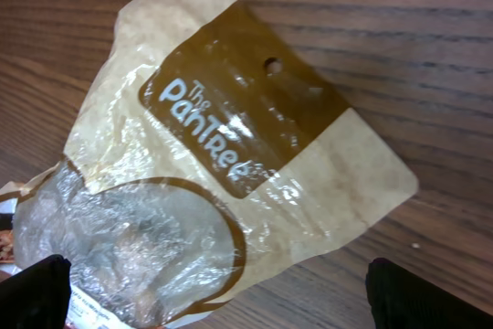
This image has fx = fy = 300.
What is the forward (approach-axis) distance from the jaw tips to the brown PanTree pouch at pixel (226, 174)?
Still 2.0 inches.
